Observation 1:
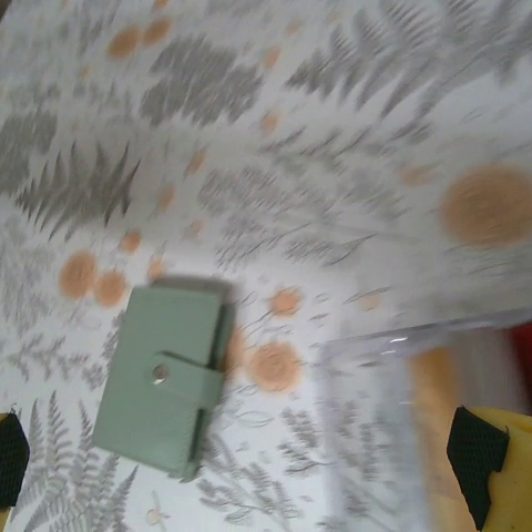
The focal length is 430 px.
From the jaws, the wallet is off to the left as seen in the photo.
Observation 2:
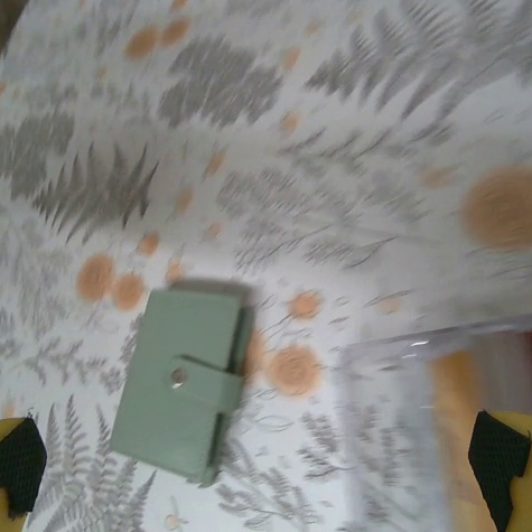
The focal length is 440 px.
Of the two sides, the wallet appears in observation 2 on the left.
